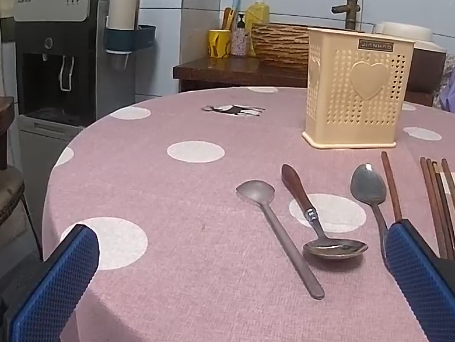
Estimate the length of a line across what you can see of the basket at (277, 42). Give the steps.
Physical size ~ 12.2 cm
Edges: (278, 64), (281, 24)
Size in the image = sqrt((281 - 278)**2 + (64 - 24)**2) = 40 px
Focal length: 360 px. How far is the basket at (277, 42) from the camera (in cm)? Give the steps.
Depth = focal length * physical size / size in the image = 360 * 12.2 / 40 = 109.8 cm
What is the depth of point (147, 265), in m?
0.223
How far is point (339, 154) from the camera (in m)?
0.446
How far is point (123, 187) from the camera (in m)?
0.327
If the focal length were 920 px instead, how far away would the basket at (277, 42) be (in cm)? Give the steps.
Depth = focal length * physical size / size in the image = 920 * 12.2 / 40 = 280.6 cm
